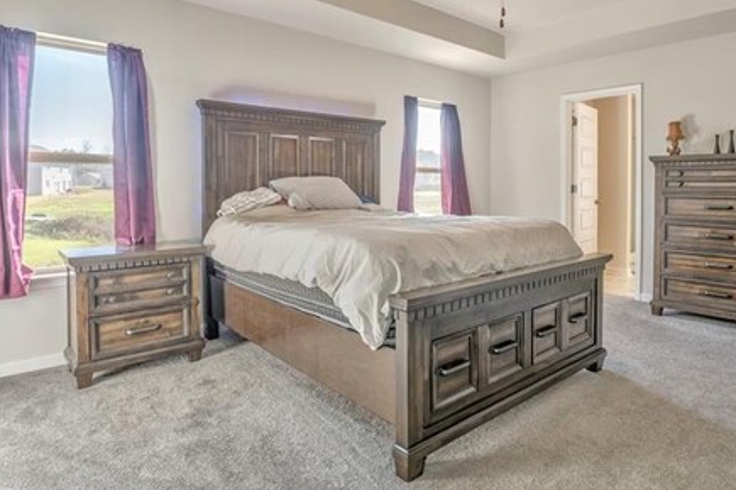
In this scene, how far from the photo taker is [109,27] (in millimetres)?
3369

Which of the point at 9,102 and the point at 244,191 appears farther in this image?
the point at 244,191

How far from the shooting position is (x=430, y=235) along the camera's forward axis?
7.37ft

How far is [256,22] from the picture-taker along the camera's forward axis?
158 inches

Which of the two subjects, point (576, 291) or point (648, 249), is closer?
point (576, 291)

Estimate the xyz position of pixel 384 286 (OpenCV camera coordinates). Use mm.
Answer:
(74, 162, 2010)

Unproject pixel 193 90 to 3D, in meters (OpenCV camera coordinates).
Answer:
(-1.29, -1.17, 3.76)

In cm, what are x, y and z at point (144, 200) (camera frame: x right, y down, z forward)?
(-153, -32, 355)

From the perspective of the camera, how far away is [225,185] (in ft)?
12.7

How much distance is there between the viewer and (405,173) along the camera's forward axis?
5.12 meters

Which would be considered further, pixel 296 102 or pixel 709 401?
pixel 296 102

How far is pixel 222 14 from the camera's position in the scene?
384cm

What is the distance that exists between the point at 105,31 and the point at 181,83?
0.56 metres

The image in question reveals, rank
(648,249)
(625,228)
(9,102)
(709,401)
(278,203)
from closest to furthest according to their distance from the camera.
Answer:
(709,401) → (9,102) → (278,203) → (648,249) → (625,228)

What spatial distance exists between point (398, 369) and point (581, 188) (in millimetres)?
4380

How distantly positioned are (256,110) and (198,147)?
0.52 metres

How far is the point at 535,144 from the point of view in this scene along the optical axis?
5.56 m

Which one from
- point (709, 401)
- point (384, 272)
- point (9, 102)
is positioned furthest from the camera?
point (9, 102)

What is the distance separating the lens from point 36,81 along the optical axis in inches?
127

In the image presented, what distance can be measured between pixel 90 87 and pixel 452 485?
10.9ft

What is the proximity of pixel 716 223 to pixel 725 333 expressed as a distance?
862 millimetres

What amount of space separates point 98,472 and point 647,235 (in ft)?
15.3

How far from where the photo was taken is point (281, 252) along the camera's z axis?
8.89ft
